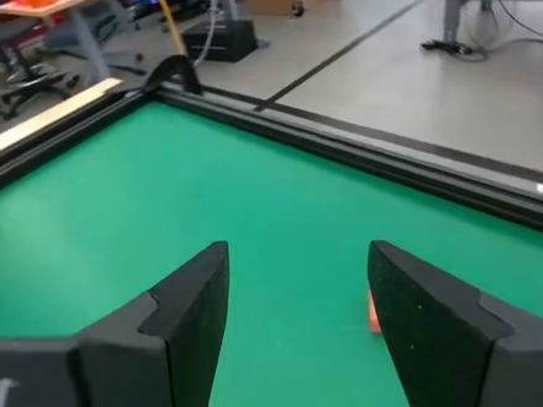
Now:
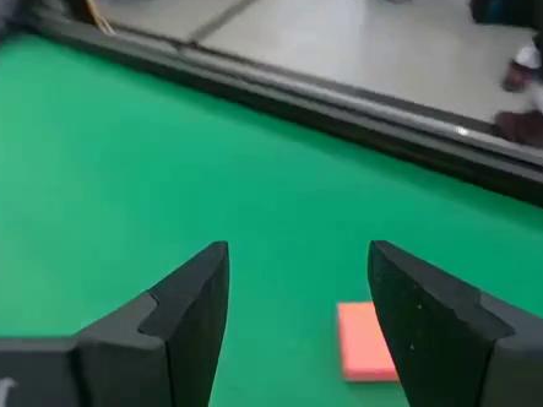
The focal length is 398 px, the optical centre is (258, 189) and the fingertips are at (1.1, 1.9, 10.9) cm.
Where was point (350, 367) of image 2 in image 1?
[374, 325]
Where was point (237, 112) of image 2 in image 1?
[308, 158]
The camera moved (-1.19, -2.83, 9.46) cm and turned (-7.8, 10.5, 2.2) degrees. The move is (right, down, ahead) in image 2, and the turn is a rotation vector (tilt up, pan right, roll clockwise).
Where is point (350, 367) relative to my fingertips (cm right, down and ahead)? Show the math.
Same point in image 1: (374, 325)
Lens distortion: small
With the camera's turn undone = (374, 325) rotated by (7.8, -10.5, -2.2) degrees = (299, 260)
Disparity in y = 260 − 367 = -107 px
Pixels from centre = 260 − 189 = 71 px
Depth = (focal length × move down − pixels from centre × move ahead) ÷ disparity = (398 × (-2.83) − 71 × 9.46) ÷ (-107) = (-1126.34 − 671.66) ÷ (-107) = -1798 ÷ (-107) = 16.8 cm
Right of the camera = (x − centre x) × depth ÷ focal length = (350 − 258) × 16.8 ÷ 398 = 3.9 cm
Down from the camera = (y − centre y) × depth ÷ focal length = (367 − 189) × 16.8 ÷ 398 = 7.5 cm
Offset = (right, down, depth) − fingertips = (3.9, 7.5, 16.8) − (1.1, 1.9, 10.9) = (2.8, 5.6, 5.9) cm
If I closed now, would that point be between the fingertips? no
